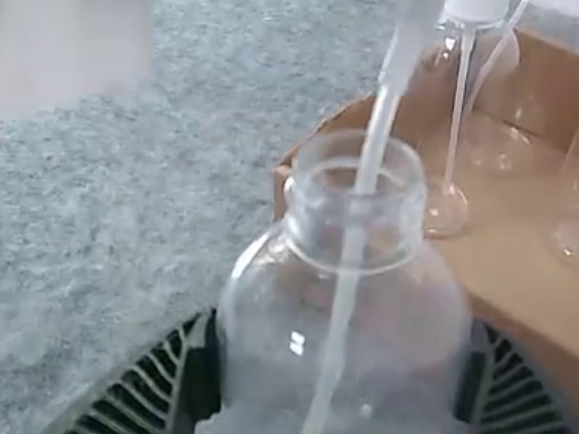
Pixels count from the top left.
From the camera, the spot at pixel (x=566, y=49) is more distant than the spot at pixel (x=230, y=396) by 195 mm.
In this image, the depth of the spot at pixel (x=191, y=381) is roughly 116 mm.
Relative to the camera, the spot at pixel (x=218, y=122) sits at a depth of 350 mm.
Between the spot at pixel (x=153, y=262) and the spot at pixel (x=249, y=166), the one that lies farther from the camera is the spot at pixel (x=249, y=166).
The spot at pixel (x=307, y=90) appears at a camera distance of 366 mm.
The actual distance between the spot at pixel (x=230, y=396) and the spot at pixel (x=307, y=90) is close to 265 mm.
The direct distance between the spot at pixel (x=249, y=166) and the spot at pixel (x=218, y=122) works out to 37 mm.
